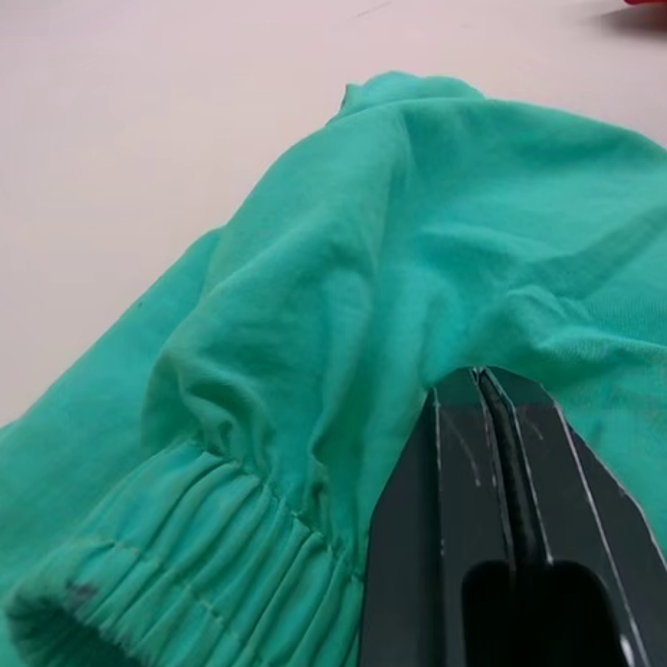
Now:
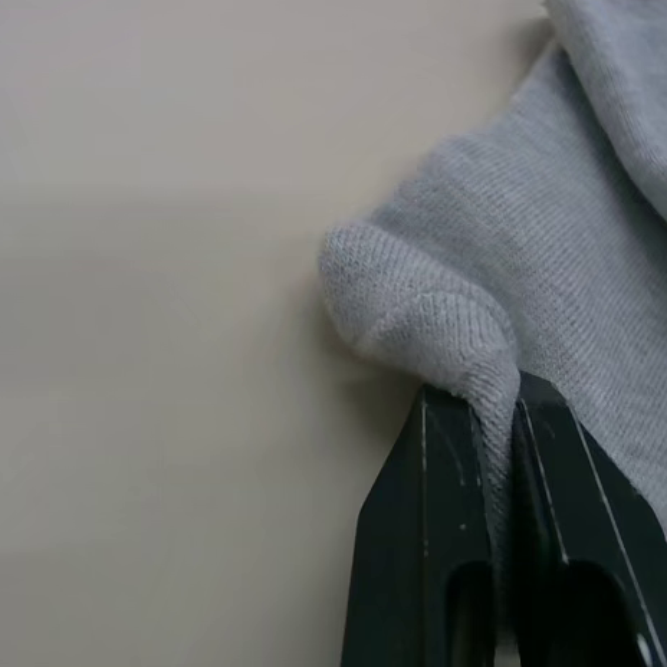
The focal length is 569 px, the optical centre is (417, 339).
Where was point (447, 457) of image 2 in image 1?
on the gripper
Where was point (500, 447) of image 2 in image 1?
moved
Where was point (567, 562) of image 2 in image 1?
on the gripper
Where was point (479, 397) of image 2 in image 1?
moved
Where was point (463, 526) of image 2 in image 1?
on the gripper
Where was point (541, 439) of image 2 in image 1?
on the gripper
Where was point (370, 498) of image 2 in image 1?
on the gripper
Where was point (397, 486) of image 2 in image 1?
on the gripper
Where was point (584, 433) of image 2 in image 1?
on the gripper
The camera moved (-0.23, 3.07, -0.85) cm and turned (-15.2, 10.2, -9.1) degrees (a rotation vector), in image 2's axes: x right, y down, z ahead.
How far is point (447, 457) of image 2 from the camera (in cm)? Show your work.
Same point in image 1: it moves with the camera, so can't triangulate
Estimated depth ≈ 6.7 cm
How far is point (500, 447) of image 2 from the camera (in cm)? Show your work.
Same point in image 1: it moved, so can't triangulate
Estimated depth ≈ 7.3 cm
